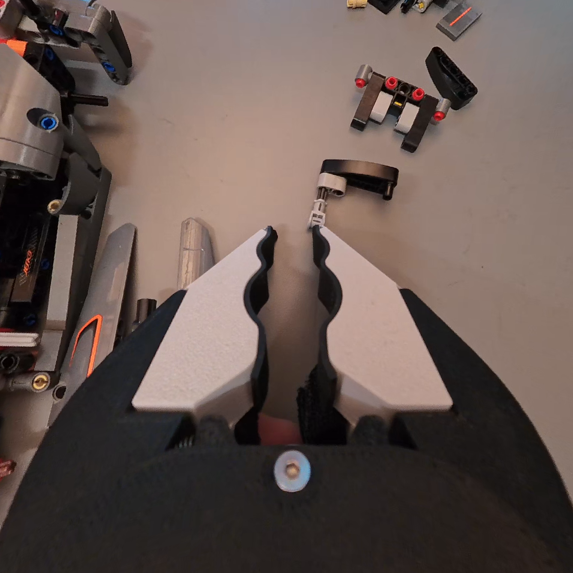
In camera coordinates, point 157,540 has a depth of 1.8 in.
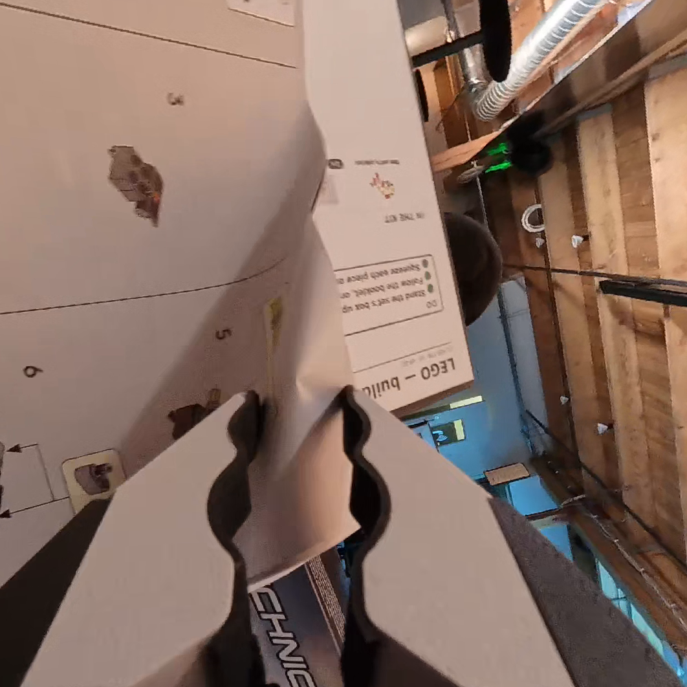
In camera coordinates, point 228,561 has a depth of 2.9 in.
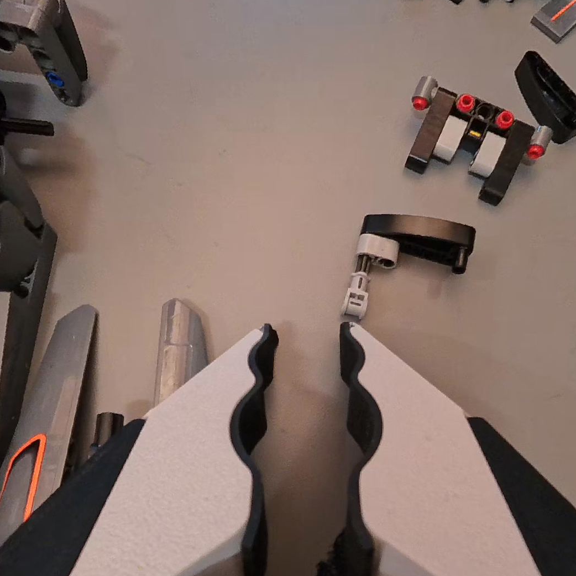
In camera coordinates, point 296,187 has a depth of 7.1 in.
